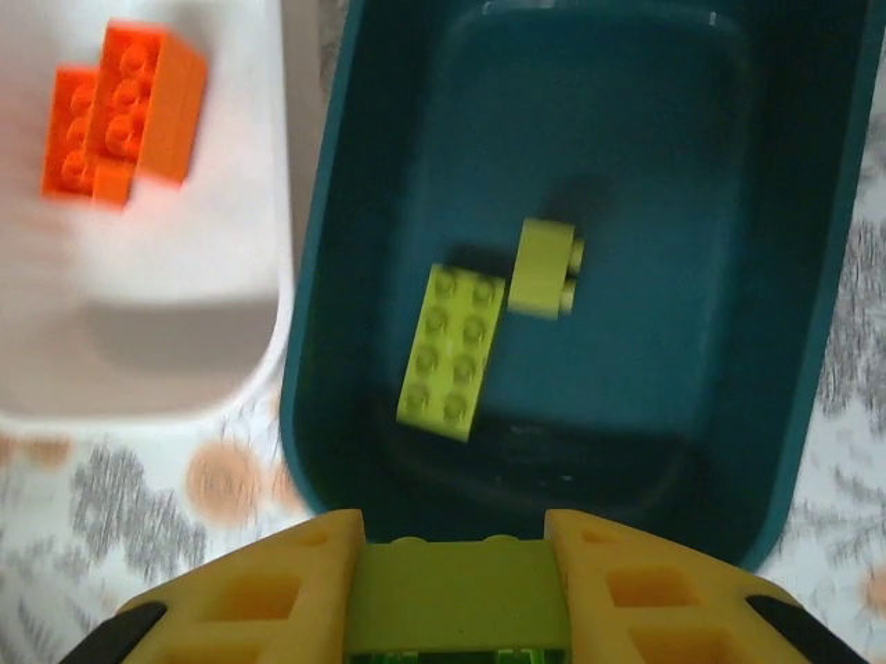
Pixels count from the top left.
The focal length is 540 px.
What's the end-to-end length of the lime green studded brick at pixel [463, 300], in mm? Number only.
Answer: 67
Can you estimate how wide the lime green studded brick at pixel [463, 300] actually is, in mm? Number only.
Answer: 31
how far away is the lime green studded brick at pixel [463, 300] from the camera in this shot
(Unit: mm) Number only.
Answer: 219
